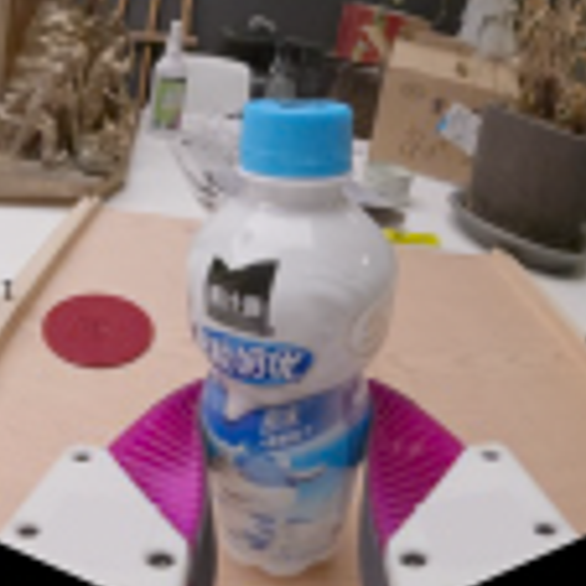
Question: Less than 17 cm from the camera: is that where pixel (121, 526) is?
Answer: yes

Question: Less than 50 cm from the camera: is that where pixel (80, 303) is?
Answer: yes

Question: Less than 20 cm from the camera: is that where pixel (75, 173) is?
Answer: no

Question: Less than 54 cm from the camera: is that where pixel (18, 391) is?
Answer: yes

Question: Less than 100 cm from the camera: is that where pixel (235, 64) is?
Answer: no

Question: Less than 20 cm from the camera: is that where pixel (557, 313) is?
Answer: no

